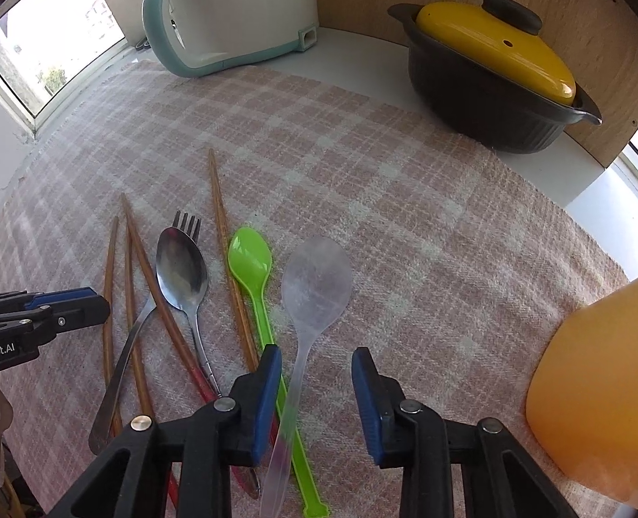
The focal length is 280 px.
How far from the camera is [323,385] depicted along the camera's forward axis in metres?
0.132

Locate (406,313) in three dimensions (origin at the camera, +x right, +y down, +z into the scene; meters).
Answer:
(0.047, 0.029, 0.143)

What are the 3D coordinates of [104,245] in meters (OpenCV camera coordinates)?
(-0.171, -0.014, 0.175)

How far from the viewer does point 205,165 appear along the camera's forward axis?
19.2 centimetres

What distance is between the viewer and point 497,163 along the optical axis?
17.8cm

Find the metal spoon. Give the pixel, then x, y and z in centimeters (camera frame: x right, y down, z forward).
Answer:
(182, 273), at (-8.0, 0.7, 15.0)

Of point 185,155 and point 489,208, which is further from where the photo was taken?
point 185,155

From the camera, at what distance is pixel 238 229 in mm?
166

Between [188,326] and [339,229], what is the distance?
10.5cm

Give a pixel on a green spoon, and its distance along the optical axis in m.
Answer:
(250,259), 0.153 m

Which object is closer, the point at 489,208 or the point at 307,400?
the point at 307,400

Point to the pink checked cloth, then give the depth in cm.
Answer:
[355,155], 18.5 cm

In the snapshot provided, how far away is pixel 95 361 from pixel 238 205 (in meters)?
0.153

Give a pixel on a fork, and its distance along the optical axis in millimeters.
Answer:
(128, 350), 141 millimeters

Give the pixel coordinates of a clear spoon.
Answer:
(317, 276)

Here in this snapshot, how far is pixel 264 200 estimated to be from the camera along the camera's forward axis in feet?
0.574

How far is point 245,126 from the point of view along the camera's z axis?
20.5 centimetres

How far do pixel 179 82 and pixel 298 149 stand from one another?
8.34 inches

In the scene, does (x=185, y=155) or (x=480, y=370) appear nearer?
(x=480, y=370)

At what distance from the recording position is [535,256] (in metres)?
0.147

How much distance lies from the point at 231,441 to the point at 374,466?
0.095 m

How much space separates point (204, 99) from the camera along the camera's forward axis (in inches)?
9.03
